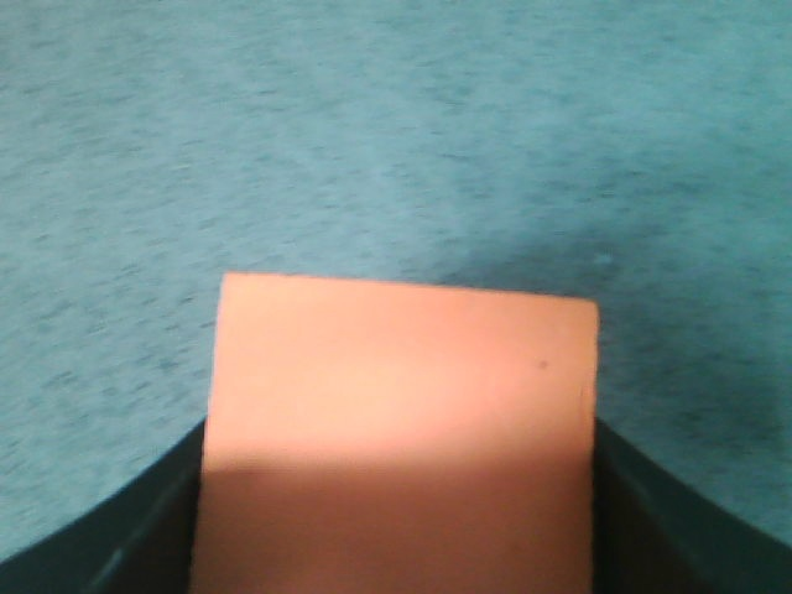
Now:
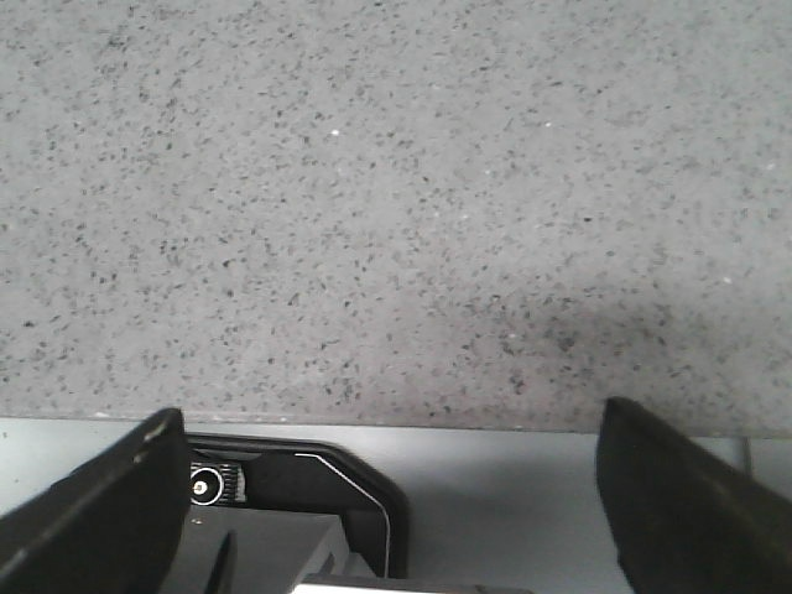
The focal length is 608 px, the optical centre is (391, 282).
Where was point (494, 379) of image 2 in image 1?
out of view
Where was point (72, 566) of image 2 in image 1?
on the gripper
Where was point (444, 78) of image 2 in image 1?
out of view
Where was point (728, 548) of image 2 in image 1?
on the gripper
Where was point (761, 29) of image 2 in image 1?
out of view
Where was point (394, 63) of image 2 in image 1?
out of view
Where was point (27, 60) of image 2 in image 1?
out of view
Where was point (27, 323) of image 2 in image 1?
out of view
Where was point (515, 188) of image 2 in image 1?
out of view
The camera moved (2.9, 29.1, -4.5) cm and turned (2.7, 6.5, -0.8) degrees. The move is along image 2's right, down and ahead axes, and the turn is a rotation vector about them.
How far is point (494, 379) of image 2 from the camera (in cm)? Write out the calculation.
Same point in image 1: out of view, so can't triangulate
Depth by eye ≈ 20.9 cm
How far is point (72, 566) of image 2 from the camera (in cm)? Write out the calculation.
Same point in image 1: it moves with the camera, so can't triangulate
Depth by eye ≈ 7.4 cm
